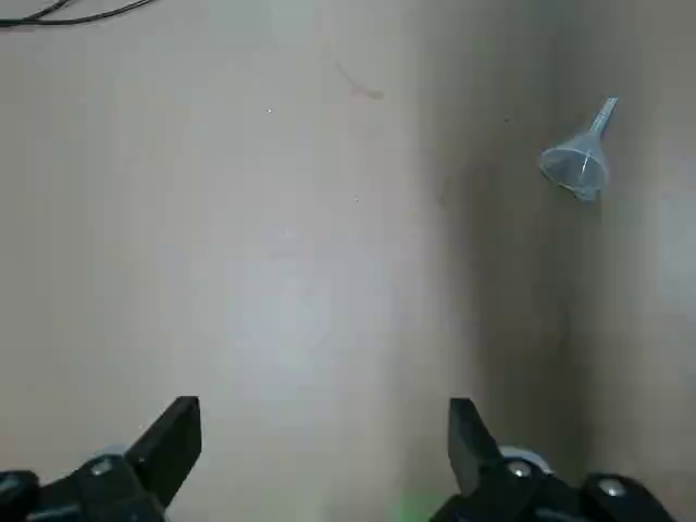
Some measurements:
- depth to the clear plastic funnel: 59.9cm
